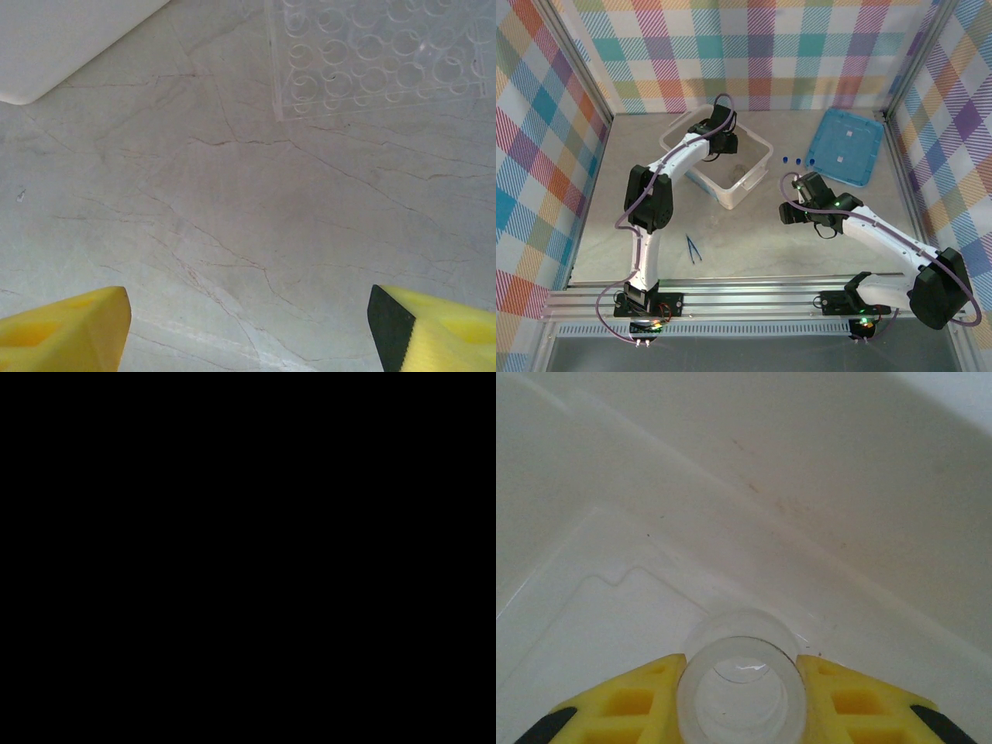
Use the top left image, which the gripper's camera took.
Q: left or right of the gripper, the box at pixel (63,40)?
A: left
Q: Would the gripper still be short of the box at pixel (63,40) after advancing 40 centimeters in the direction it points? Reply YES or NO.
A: NO
